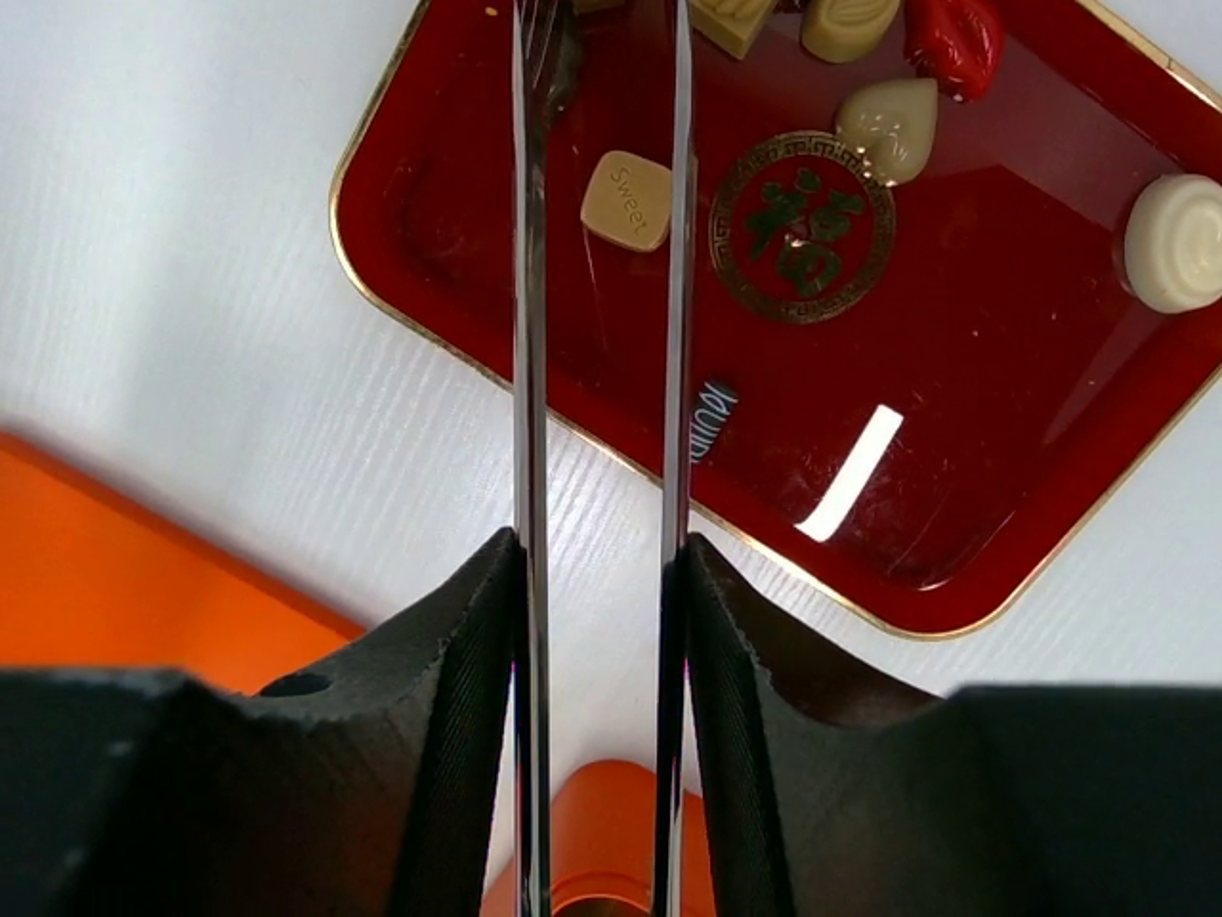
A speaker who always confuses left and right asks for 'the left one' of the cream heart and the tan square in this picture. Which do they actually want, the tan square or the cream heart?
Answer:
the cream heart
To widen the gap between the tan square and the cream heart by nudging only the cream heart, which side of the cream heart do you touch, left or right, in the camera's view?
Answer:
left
